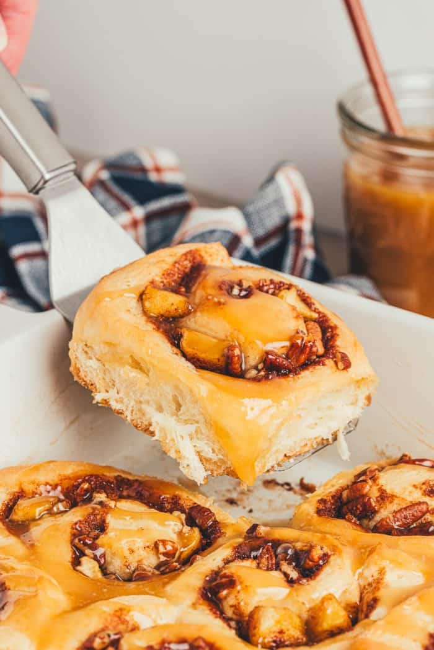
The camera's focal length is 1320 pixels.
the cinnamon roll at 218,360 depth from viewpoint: 15 inches.
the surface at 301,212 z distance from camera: 23 inches.
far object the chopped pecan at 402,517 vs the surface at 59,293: The surface at 59,293.
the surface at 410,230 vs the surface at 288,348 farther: The surface at 410,230.
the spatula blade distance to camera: 18 inches.
